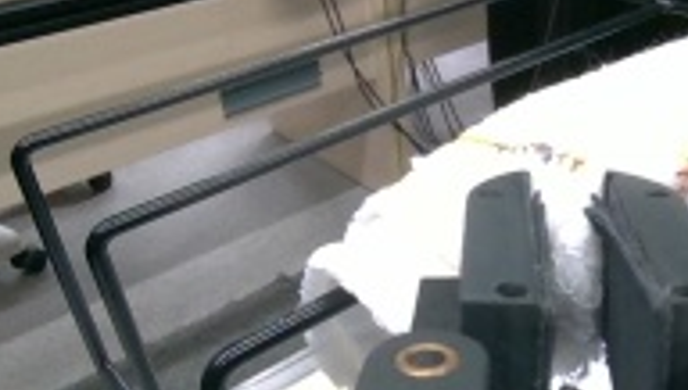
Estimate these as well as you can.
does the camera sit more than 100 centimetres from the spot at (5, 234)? Yes
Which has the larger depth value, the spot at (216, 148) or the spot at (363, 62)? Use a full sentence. Checking the spot at (216, 148) against the spot at (363, 62), the farther from the camera turns out to be the spot at (216, 148).
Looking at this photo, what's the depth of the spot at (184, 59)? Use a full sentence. The distance from the camera to the spot at (184, 59) is 144 centimetres.
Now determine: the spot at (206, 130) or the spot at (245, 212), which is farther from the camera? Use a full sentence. From the camera's viewpoint, the farther of the spot at (206, 130) and the spot at (245, 212) is the spot at (245, 212).
